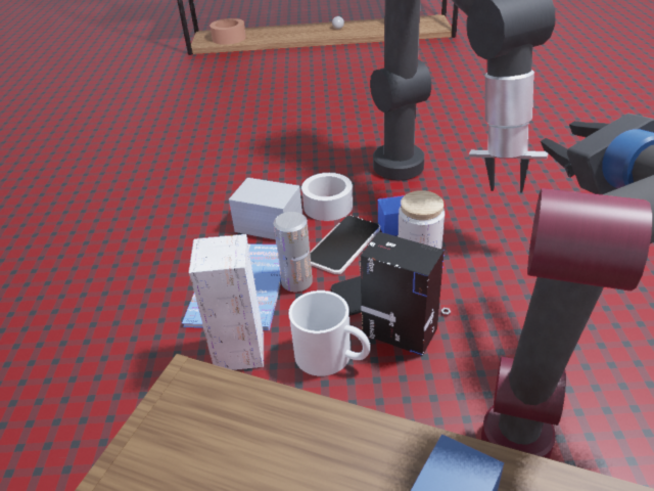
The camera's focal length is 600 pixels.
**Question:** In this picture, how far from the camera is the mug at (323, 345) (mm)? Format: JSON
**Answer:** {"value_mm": 823}

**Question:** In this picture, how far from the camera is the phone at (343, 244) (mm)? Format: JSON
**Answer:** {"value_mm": 1087}

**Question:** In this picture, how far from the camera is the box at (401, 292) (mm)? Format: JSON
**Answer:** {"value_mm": 826}

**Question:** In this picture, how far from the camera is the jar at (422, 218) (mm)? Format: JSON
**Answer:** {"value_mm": 996}

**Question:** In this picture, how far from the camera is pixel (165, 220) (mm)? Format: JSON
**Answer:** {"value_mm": 1193}

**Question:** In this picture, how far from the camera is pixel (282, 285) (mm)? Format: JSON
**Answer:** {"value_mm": 1014}

